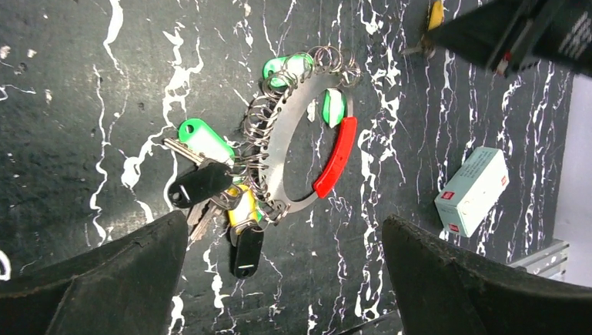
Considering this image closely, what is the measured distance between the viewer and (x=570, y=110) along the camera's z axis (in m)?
0.635

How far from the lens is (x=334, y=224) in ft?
1.073

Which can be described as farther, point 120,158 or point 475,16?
point 475,16

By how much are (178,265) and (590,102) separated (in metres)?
0.793

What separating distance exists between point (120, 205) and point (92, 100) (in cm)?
6.9

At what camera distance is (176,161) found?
23.6 cm

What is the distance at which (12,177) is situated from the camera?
0.185 meters

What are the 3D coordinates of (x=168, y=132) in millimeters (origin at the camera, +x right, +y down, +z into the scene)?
(-89, -24, 231)

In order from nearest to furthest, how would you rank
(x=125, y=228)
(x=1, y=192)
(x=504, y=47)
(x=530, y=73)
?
(x=1, y=192) → (x=125, y=228) → (x=504, y=47) → (x=530, y=73)

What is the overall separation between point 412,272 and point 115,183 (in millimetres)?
191

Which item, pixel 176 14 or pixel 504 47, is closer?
pixel 176 14

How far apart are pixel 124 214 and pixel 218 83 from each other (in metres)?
0.114

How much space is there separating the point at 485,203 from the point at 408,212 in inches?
4.46

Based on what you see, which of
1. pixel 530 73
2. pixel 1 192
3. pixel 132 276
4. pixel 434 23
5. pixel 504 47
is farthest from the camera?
pixel 530 73

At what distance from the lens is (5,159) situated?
18.2 cm

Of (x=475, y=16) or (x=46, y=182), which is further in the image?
(x=475, y=16)

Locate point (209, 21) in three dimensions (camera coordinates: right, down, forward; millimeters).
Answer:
(-62, -104, 239)

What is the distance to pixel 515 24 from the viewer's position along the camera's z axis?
295mm

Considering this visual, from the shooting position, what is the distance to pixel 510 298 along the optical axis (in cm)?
6.2

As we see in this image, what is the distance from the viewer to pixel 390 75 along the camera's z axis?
1.146ft

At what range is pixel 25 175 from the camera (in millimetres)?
188

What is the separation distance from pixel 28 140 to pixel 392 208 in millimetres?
329

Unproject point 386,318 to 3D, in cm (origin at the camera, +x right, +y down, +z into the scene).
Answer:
(10.9, 18.2, 39.6)
